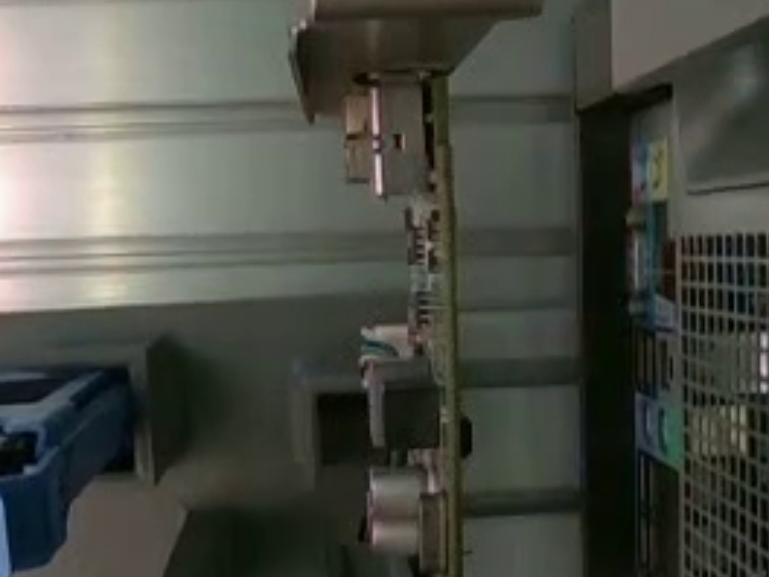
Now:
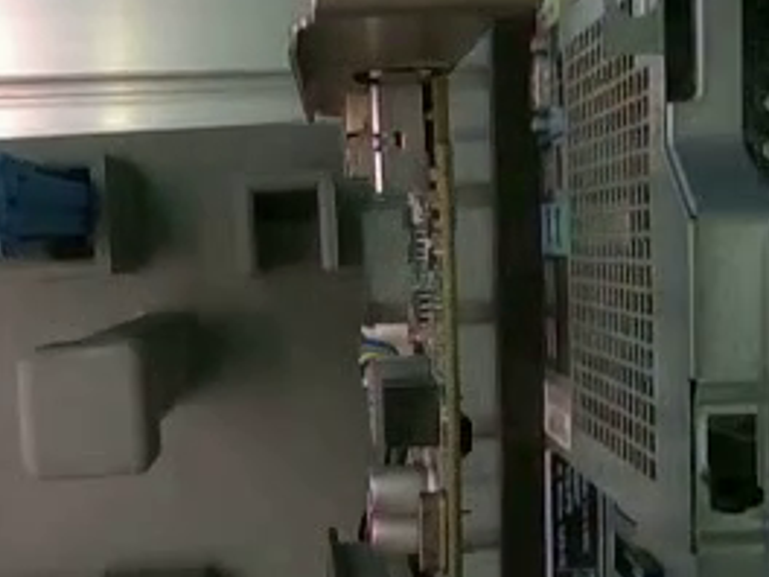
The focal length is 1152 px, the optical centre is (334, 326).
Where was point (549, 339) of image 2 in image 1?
[645, 544]
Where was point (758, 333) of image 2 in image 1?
out of view
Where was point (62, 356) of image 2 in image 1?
out of view
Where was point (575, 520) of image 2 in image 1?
out of view
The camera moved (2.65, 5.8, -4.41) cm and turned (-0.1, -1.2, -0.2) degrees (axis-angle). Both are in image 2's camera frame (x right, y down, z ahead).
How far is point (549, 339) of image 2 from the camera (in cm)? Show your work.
In image 1: (645, 544)
Lens distortion: small
Corrected for the turn = (645, 544) rotated by (0.1, 1.2, 0.2) degrees = (670, 544)
Parallax in y = 544 - 339 = 205 px
Pixels from centre = 544 - 326 = 218 px
Depth = (focal length · move down - pixels from centre · move ahead) / parallax = (1152 · 5.8 - 218 · (-4.41)) / 205 = (6681.6 - (-961.38)) / 205 = 7642.98 / 205 = 37.3 cm
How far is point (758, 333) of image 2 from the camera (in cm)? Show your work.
In image 1: out of view, so can't triangulate
Depth ≈ 22.5 cm
